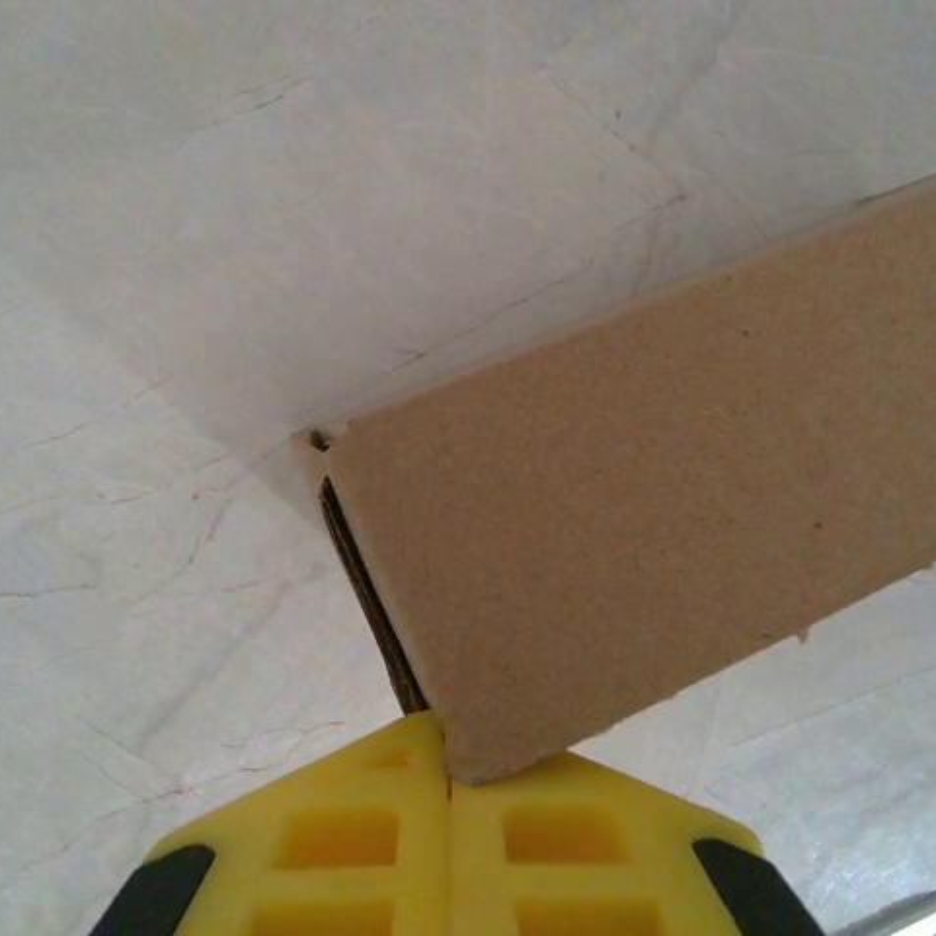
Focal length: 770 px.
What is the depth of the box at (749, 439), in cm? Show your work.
Real span ≈ 4.1 cm
Edge pixels: (685, 283), (822, 617)
Span in the image = sqrt((822 - 685)^2 + (617 - 283)^2) = 361 px
Depth = focal length * real span / span in the image = 770 * 4.1 / 361 = 8.7 cm
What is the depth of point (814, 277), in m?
0.092
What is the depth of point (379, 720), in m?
0.237
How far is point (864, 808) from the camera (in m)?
0.283
